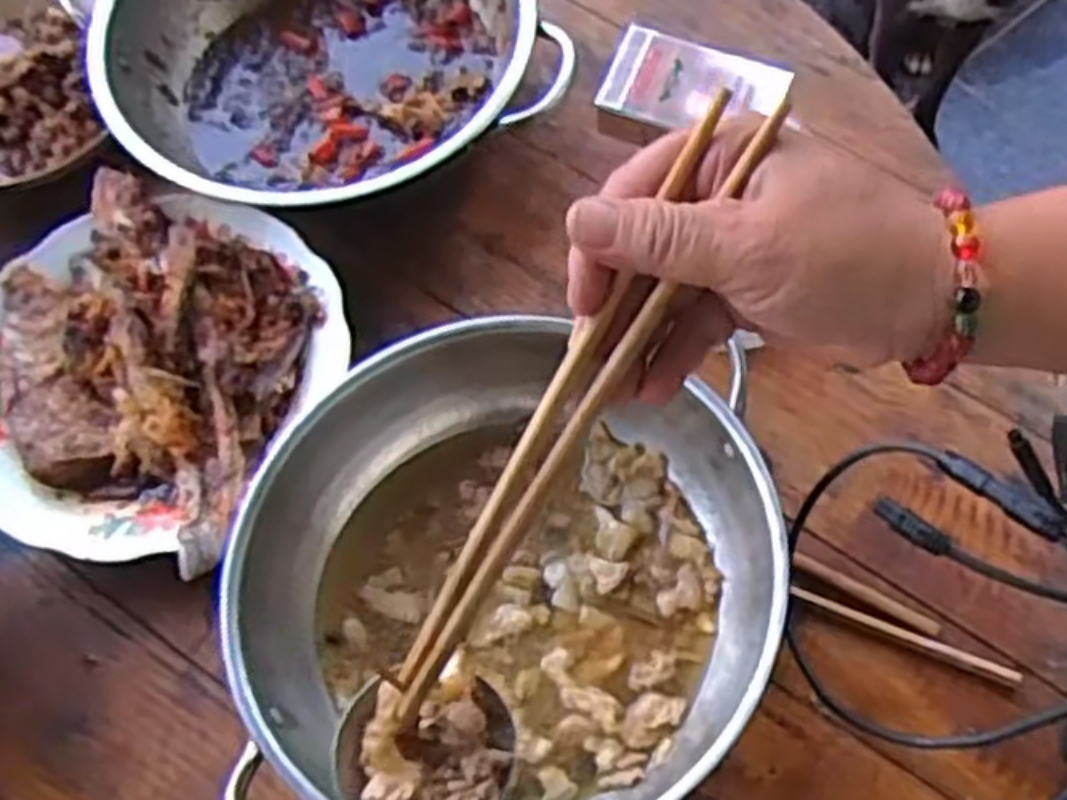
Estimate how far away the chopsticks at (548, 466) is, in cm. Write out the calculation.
Edges: (784, 98), (400, 723)
Actual span ≈ 23.4 cm
Apparent span = √((784 - 400)² + (723 - 98)²) = 734 px
Focal length ≈ 1060 px
Distance from the camera = focal length × actual span / apparent span = 1060 × 23.4 / 734 = 33.8 cm
